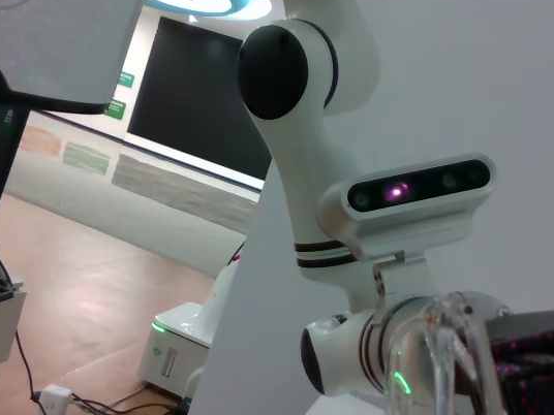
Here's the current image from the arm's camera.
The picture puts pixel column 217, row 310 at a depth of 2.09 metres.
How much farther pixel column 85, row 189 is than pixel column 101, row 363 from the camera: 2.26 metres.
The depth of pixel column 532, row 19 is 0.67 metres.
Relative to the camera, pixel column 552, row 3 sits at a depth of 0.66 metres.
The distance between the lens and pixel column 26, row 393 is 1.89 metres.
